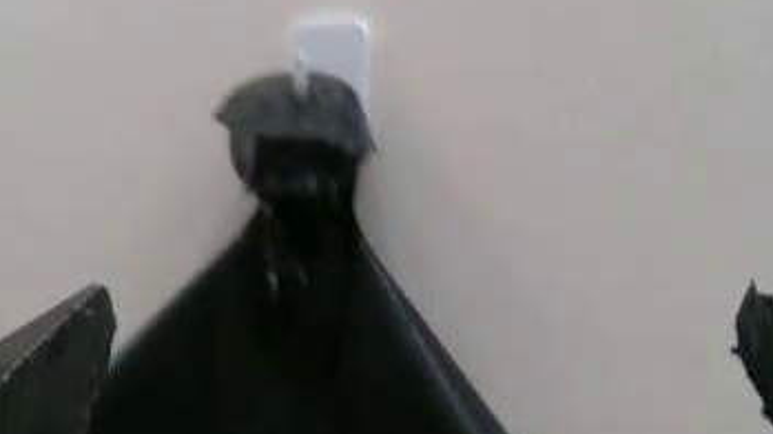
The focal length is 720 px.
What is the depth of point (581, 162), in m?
0.351
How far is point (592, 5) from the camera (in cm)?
35.5
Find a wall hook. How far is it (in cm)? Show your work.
Position in the image: (331, 49)
Opposite edges: (293, 59), (371, 63)
Size in pixels = sqrt((371 - 293)**2 + (63 - 59)**2) = 78 px
Real size ~ 4.5 cm
Distance = focal length * real size / size in pixels = 720 * 4.5 / 78 = 41.5 cm
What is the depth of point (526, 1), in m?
0.367
